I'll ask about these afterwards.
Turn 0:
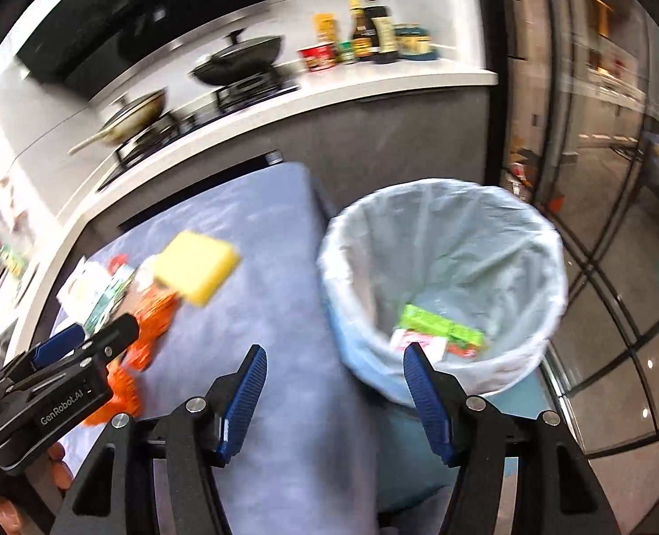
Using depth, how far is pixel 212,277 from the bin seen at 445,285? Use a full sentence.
Taking depth into account, pixel 212,277 and the bin seen at 445,285 are 14.1 inches apart.
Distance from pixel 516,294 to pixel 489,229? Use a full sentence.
The direct distance between pixel 489,229 and pixel 516,294 works out to 3.7 inches.
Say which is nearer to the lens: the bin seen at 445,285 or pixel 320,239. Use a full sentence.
The bin seen at 445,285 and pixel 320,239 differ in depth, and the closer of them is pixel 320,239.
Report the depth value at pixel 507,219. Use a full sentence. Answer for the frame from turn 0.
The distance between the lens and pixel 507,219 is 11.1 inches.
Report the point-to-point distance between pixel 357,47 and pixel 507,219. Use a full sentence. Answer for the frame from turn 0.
In the real scene, pixel 357,47 and pixel 507,219 are separated by 35.1 inches, point to point.
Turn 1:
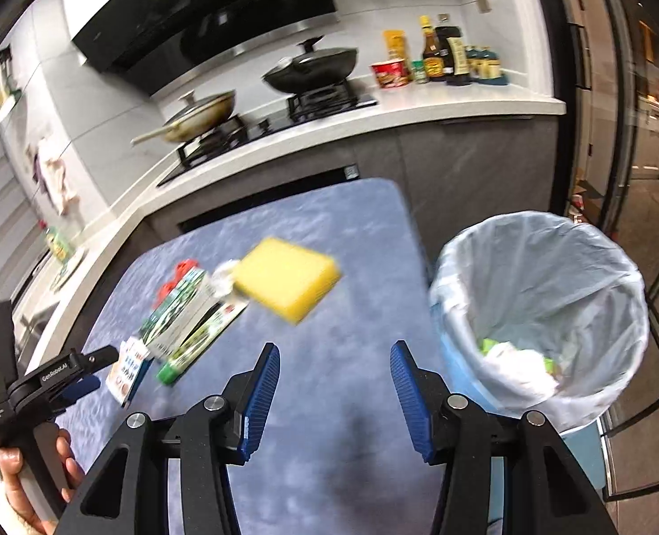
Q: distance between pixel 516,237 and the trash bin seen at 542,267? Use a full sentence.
The 3D distance between pixel 516,237 and the trash bin seen at 542,267 comes to 2.7 inches.
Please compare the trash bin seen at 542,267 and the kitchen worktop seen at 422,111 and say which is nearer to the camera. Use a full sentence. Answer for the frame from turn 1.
Looking at the trash bin seen at 542,267 and the kitchen worktop seen at 422,111, the camera sits closer to the trash bin.
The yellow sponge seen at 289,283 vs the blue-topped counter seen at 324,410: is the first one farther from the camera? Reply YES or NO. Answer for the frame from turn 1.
YES
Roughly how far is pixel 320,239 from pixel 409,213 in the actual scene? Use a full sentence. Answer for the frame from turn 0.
In the real scene, pixel 320,239 and pixel 409,213 are separated by 4.9 inches, point to point.
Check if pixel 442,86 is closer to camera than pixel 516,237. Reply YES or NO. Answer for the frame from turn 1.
NO
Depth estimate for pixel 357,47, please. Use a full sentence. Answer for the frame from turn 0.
The camera sees pixel 357,47 at a depth of 30.1 inches.
